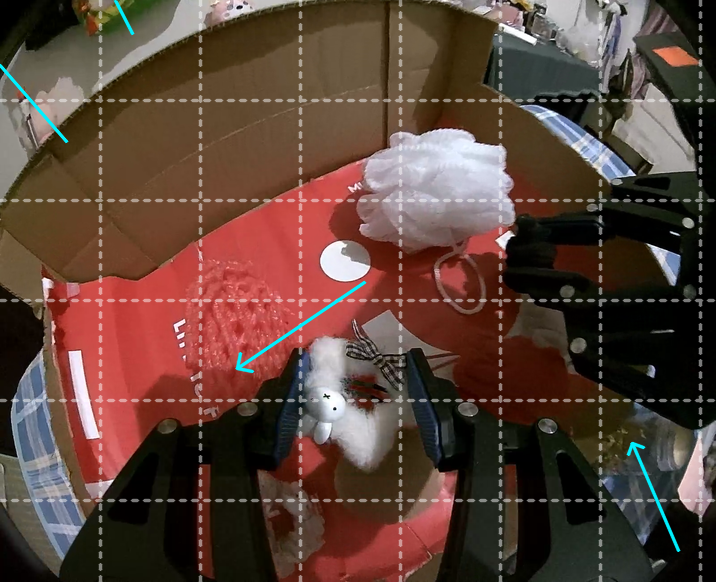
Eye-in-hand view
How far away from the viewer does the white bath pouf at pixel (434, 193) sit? 12.6cm
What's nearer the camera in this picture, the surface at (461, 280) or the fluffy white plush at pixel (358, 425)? The fluffy white plush at pixel (358, 425)
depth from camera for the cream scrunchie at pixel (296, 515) 9.6cm
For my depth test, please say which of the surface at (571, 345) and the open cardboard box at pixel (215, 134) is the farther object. The open cardboard box at pixel (215, 134)
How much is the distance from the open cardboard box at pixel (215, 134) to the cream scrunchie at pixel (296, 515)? 20.8cm
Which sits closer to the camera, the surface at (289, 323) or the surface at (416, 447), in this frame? The surface at (416, 447)
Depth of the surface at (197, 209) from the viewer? 16.3cm
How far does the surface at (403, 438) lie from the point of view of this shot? 11.8cm
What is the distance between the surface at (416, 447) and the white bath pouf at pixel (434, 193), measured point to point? 12.4cm
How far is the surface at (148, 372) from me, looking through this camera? 13.5cm
